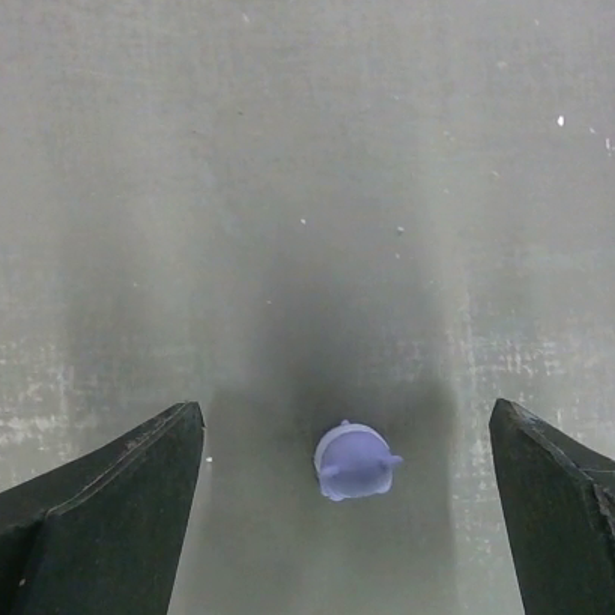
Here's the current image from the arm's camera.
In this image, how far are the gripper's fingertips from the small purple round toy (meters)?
0.011m
